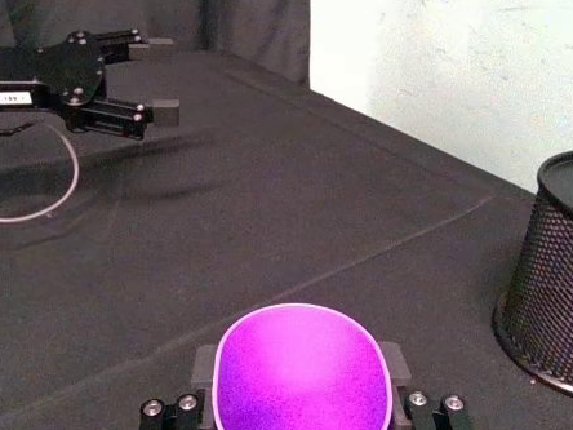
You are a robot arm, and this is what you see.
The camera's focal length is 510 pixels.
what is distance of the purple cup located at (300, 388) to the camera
Approx. 17.5 centimeters.
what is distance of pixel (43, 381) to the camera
Approx. 26.2 centimeters.
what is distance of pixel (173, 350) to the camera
Approx. 28.3 centimeters.
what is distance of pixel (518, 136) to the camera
Approx. 74.7 centimeters.
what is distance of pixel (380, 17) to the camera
Approx. 92.1 centimeters.
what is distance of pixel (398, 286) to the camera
Approx. 33.5 centimeters.
